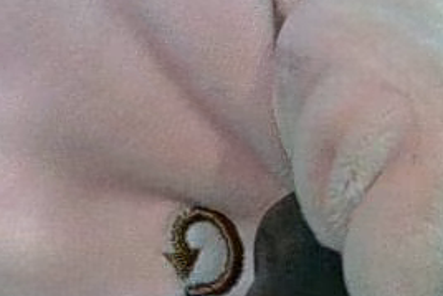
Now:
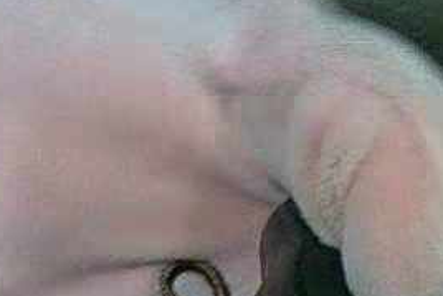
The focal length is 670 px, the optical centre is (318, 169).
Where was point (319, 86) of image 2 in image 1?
moved
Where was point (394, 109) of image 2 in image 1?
moved
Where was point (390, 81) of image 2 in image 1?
moved
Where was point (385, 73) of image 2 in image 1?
moved
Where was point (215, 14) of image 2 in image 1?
moved
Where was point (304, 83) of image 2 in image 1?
moved
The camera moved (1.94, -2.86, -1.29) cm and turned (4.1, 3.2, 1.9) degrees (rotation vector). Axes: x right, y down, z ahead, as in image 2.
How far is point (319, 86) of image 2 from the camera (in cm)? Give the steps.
Same point in image 1: it moved, so can't triangulate
Depth by eye ≈ 7.8 cm
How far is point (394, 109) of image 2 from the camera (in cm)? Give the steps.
Same point in image 1: it moved, so can't triangulate
Depth by eye ≈ 7.0 cm
